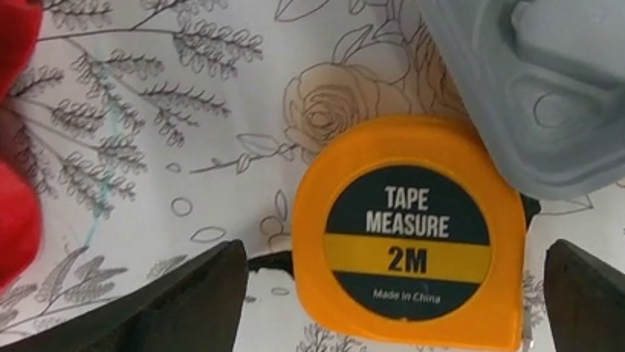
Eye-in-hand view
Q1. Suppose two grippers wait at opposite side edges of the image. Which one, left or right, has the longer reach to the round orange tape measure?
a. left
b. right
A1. a.

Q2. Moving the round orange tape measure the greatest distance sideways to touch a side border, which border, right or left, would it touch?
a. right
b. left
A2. b.

